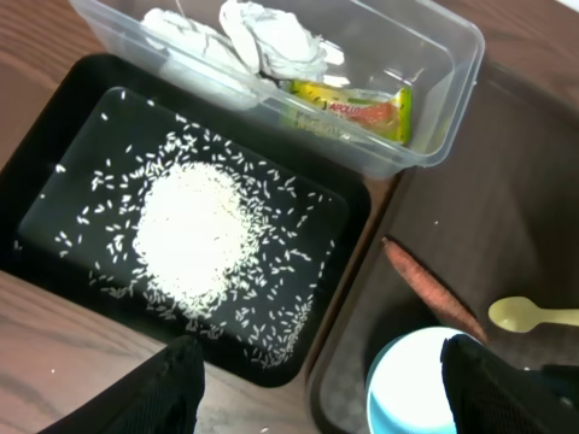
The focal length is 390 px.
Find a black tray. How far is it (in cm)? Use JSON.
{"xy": [112, 109], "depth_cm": 35.0}
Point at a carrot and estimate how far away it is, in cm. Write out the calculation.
Position in the image: (433, 293)
Endpoints: (384, 245), (477, 338)
Apparent span = sqrt((477 - 384)^2 + (338 - 245)^2) = 132 px
True span: about 11.8 cm
Distance = focal length * true span / apparent span = 390 * 11.8 / 132 = 34.9 cm
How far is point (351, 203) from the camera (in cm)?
37.0
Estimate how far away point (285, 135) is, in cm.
36.4
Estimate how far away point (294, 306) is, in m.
0.351
